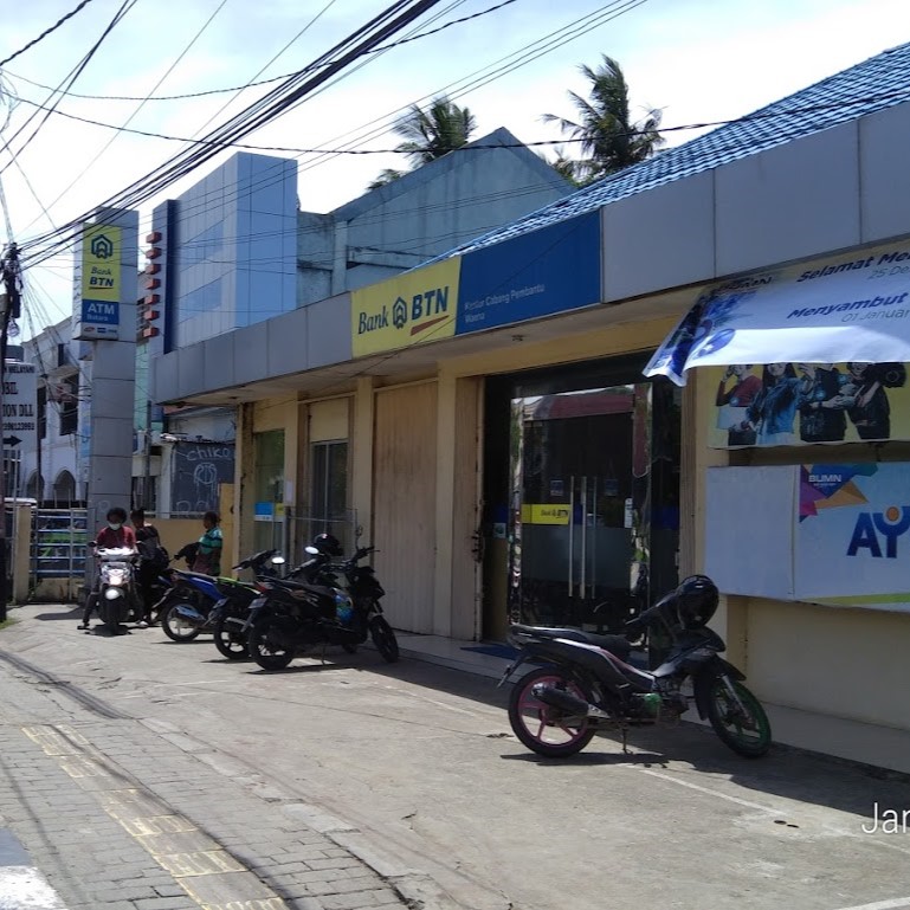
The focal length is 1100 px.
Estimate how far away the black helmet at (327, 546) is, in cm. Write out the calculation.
Opposite edges: (311, 545), (341, 545)
Real span ≈ 33.7 cm
Apparent span = 341 - 311 = 30 px
Distance from the camera = focal length · real span / apparent span = 1100 · 33.7 / 30 = 1235.7 cm
